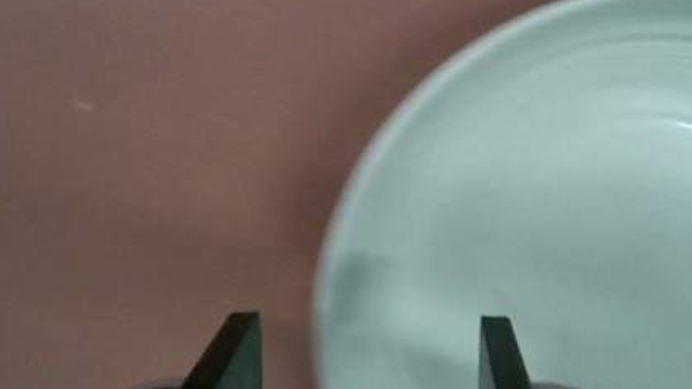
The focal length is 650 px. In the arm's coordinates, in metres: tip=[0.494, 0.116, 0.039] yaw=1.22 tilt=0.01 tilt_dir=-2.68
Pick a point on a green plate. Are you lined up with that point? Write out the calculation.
Green plate: pixel (682, 178)
Going straight down, the gripper lands at: (379, 301)
Offset right in the image ≈ 0.094 m
Offset up in the image ≈ 0.035 m
Image right, in the arm's axes = (cos(yaw), sin(yaw)) = (cos(1.22), sin(1.22)) = (0.344, 0.939)
Image up, in the arm's axes = (-sin(yaw), cos(yaw)) = (-0.939, 0.344)
Move = offset right × image right + offset up × image up = 0.094 × (0.344, 0.939) + 0.035 × (-0.939, 0.344) = (-0.001, 0.100) m
Target = tip + move = (0.494, 0.116) + (-0.001, 0.100) = (0.493, 0.216) m
Length of the move = √((-0.001)² + 0.100²) = 0.100 m
Lined up (within 0.02 m)? 0.100 ≥ 0.02, so no
